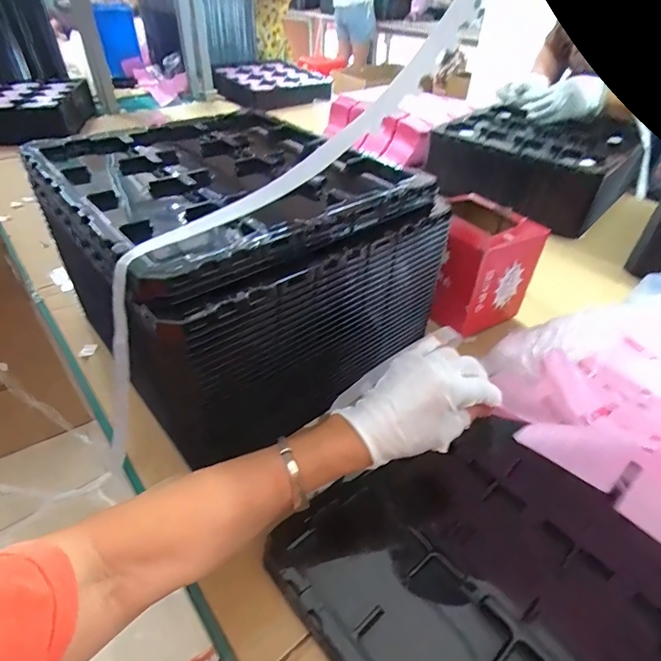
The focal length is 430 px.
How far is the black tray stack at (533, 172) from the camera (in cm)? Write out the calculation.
Opposite edges: (430, 133), (634, 183)
True size ≈ 46.0 cm
Size in the image = √((634 − 430)² + (183 − 133)²) = 210 px
Depth = focal length × true size ÷ size in the image = 430 × 46.0 ÷ 210 = 94.2 cm
